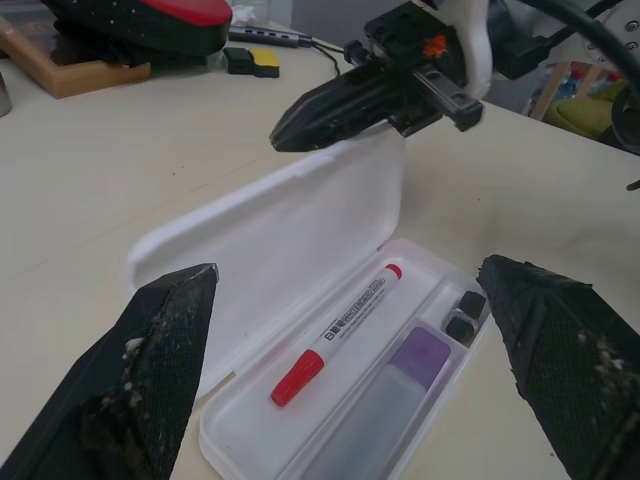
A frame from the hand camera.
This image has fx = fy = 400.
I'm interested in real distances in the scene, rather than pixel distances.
The vector from point (616,326) to point (324,155) has a length of 0.165 m.
The 3D distance between point (451,69) and point (383,380) comes to 0.166 m.
From point (441,49) to point (334,354) it is 0.170 m.
Weighing point (616,326) against point (441,49) for camera distance, the nearer is point (616,326).
Looking through the camera, point (324,155) is about 0.212 m away.
